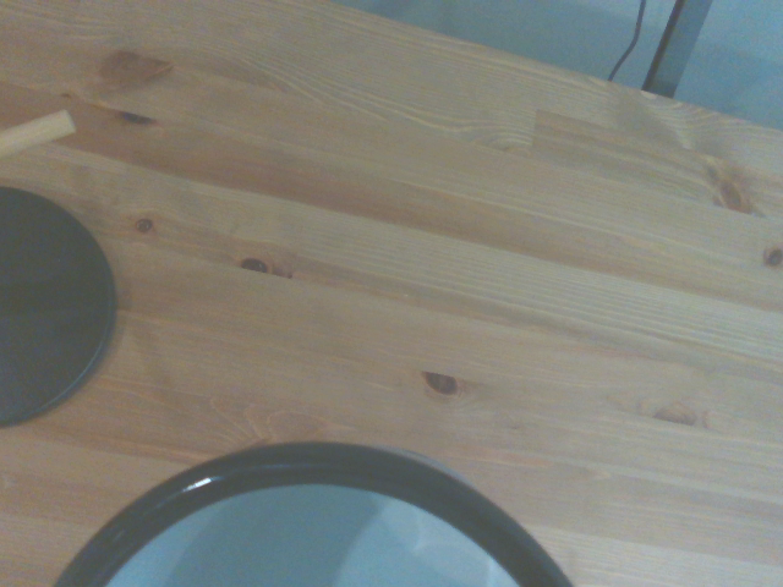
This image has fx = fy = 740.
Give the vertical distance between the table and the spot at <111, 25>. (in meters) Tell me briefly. It's 0.000 metres up.
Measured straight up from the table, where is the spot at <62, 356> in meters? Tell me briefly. It's 0.016 metres up.
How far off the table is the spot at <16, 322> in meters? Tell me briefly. It's 0.016 metres up.
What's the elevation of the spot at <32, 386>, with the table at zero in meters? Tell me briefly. It's 0.016 metres up.
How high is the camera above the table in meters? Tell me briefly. The camera is at 0.519 metres.
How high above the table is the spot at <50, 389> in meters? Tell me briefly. It's 0.016 metres up.
